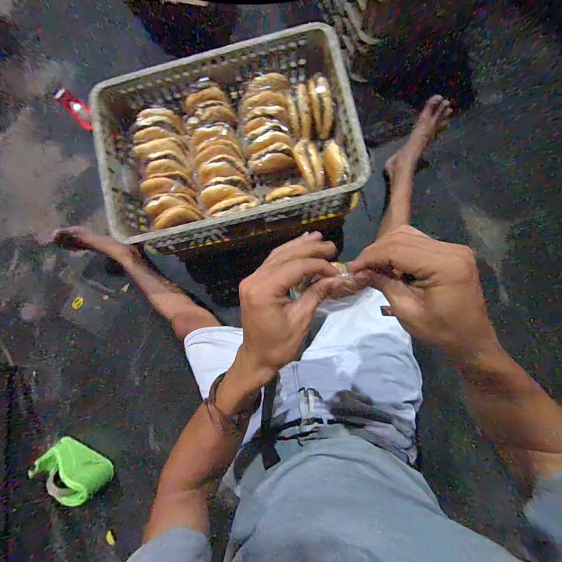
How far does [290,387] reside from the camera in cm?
49.2

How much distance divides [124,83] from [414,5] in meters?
0.69

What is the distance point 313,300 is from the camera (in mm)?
224

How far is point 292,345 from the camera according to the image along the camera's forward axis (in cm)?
22.0

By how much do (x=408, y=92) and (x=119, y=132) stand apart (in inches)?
29.88

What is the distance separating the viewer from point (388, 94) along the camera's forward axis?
26.11 inches

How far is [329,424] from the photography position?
1.286 feet

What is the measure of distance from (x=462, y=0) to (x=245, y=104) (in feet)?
1.59

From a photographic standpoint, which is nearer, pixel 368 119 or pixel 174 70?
pixel 174 70

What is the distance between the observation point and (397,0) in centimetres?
53.2

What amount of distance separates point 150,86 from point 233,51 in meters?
0.23

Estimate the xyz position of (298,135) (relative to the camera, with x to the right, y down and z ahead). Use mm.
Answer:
(45, -381, 632)

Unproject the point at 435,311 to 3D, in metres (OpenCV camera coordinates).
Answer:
(0.122, 0.024, 0.190)

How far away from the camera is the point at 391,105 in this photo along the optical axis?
0.67 meters

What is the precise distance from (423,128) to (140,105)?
2.482 ft

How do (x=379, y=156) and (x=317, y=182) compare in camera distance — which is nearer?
(x=317, y=182)

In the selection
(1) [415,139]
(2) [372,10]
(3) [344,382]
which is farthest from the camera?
(1) [415,139]

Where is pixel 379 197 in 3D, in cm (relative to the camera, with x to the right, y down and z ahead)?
(31.6, -26.9, 77.8)

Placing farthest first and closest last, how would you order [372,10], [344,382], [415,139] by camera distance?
[415,139]
[372,10]
[344,382]

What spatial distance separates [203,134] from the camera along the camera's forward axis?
62.6 centimetres

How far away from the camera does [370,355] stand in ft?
1.58

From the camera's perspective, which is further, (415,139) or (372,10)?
(415,139)

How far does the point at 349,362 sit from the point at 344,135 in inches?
20.94
